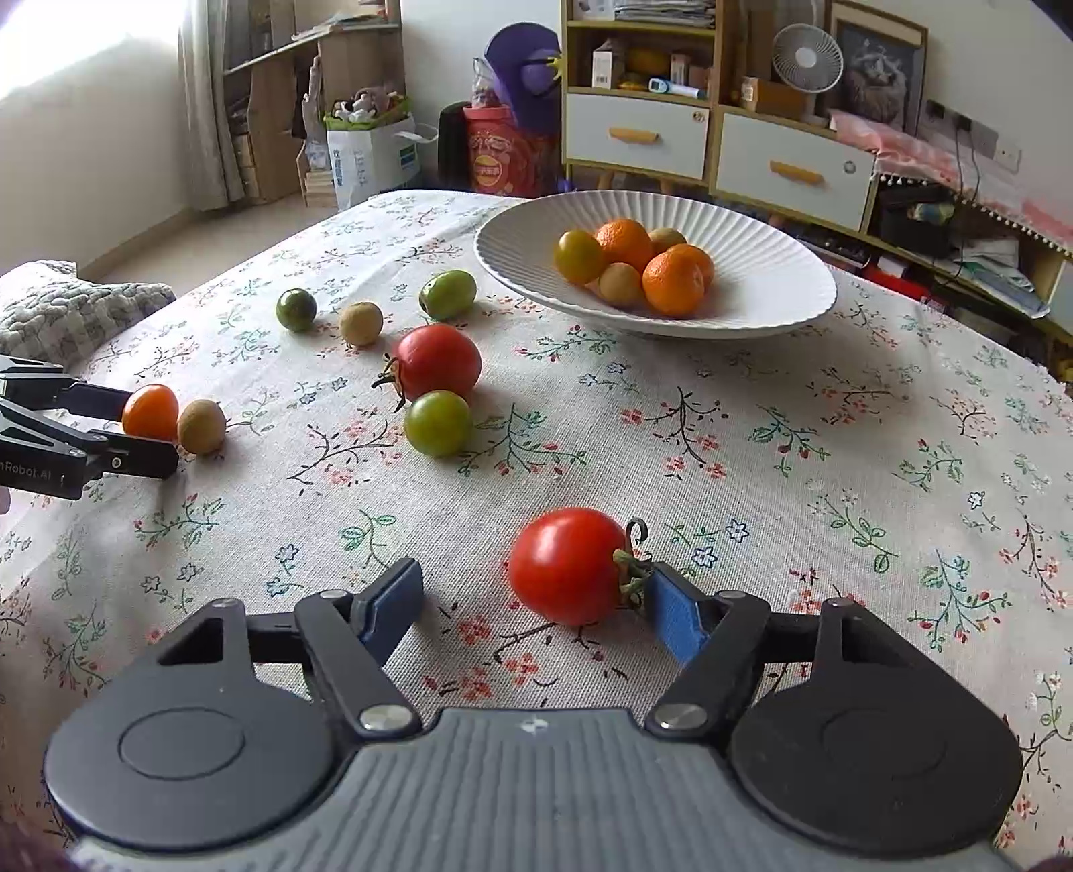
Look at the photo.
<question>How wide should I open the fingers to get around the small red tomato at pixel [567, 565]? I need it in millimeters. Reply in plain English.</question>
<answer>The small red tomato at pixel [567, 565] has a width of 33 mm.</answer>
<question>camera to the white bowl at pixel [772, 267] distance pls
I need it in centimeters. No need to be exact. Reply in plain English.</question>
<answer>The z-distance from the camera to the white bowl at pixel [772, 267] is 27 cm.</answer>
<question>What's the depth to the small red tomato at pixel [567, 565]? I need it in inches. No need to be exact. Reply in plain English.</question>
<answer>From the lens, the small red tomato at pixel [567, 565] is about 5 in away.</answer>
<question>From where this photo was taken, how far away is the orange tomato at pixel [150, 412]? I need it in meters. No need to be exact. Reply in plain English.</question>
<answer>From where the picture was taken, the orange tomato at pixel [150, 412] is about 0.20 m away.</answer>
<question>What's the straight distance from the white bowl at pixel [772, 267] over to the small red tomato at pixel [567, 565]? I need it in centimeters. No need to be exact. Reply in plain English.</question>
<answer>The Euclidean distance from the white bowl at pixel [772, 267] to the small red tomato at pixel [567, 565] measures 24 cm.</answer>
